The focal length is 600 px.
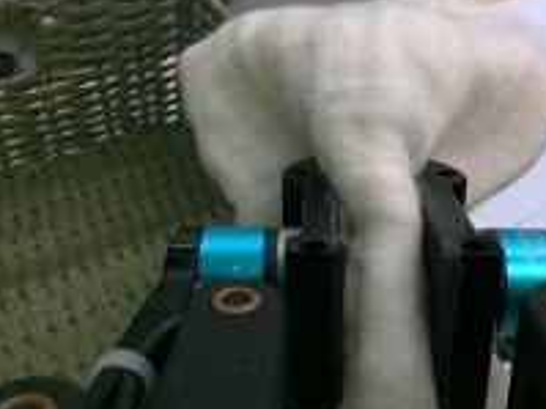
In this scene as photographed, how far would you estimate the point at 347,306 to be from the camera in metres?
0.090

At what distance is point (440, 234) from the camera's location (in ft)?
0.275

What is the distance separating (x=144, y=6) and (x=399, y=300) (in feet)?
0.993

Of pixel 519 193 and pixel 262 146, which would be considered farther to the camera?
pixel 519 193

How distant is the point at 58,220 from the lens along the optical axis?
351 mm

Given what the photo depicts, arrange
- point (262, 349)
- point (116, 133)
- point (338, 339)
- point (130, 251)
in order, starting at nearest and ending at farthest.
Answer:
point (262, 349)
point (338, 339)
point (130, 251)
point (116, 133)

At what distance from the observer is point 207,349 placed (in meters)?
0.063

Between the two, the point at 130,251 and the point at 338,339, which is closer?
the point at 338,339

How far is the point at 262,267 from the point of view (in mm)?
84

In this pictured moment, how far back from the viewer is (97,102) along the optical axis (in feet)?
1.216

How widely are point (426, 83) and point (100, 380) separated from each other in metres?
0.082

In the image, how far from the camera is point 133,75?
1.223 ft

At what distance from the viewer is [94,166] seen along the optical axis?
15.05 inches

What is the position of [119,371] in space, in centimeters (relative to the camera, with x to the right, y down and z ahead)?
(-1.7, 1.8, 6.6)

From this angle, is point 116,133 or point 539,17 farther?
point 539,17

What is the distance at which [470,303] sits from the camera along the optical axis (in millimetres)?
79

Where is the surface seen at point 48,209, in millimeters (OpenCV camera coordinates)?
(-130, 3, 356)

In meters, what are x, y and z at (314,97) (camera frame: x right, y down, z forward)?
(0.008, -0.020, 0.110)

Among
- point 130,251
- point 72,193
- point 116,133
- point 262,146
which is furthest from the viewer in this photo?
point 116,133

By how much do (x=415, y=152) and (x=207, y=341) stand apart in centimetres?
5.9

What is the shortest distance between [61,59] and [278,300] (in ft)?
1.008

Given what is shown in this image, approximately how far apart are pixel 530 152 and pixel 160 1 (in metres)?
0.265

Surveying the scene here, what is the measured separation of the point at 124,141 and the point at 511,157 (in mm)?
301
